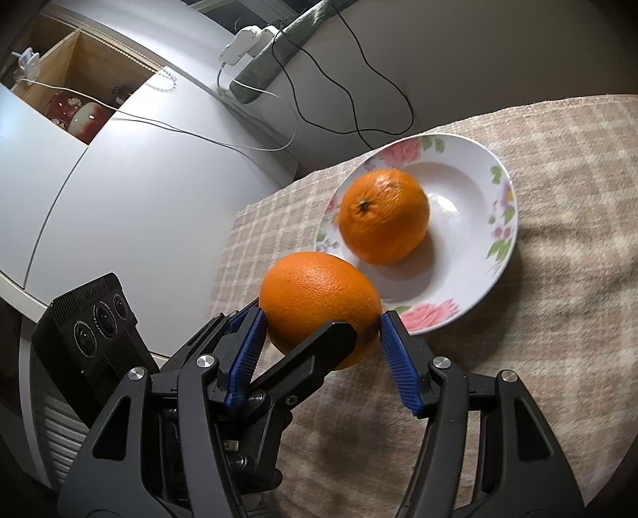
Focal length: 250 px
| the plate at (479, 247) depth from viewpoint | 14.0 cm |
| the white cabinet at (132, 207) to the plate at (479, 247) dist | 54.1 cm |
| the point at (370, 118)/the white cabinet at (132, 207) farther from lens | the point at (370, 118) |
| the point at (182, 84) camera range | 45.0 cm |
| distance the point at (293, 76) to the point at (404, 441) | 61.3 cm |
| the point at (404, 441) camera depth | 12.5 cm |
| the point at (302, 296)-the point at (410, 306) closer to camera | the point at (302, 296) |
